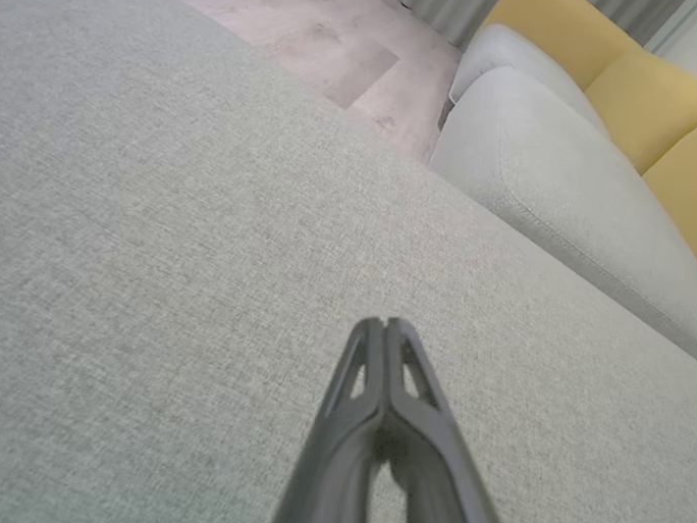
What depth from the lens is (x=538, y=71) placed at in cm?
174.7

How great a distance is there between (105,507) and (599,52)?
2.980 meters

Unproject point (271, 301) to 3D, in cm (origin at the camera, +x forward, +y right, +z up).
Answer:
(19.8, -3.0, -1.6)

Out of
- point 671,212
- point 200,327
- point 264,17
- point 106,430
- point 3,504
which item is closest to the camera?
point 3,504

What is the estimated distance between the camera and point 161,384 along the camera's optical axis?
15.3cm

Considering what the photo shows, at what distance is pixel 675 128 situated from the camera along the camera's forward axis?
153.9cm

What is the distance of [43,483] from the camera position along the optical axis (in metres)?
0.121

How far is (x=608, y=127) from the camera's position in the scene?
1969mm

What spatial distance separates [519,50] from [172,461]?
2181 mm

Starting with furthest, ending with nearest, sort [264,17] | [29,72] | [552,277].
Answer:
1. [264,17]
2. [552,277]
3. [29,72]

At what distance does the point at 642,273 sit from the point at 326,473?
73.5cm

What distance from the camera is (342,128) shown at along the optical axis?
376mm

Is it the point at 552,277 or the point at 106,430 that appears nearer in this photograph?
the point at 106,430

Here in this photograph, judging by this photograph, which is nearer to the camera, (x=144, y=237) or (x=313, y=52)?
(x=144, y=237)

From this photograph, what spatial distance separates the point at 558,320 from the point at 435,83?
223.1cm

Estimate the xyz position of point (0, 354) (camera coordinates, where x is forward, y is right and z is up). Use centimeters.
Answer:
(13.7, -9.5, -2.5)

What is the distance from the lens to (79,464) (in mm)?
128

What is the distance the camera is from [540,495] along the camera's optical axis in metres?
0.196

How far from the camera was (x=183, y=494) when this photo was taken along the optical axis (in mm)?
135

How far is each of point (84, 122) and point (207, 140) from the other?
0.185 feet

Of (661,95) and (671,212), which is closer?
(671,212)

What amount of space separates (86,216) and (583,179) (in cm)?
78.1

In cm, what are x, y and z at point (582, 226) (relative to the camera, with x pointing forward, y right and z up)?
(66.3, 32.0, 4.8)
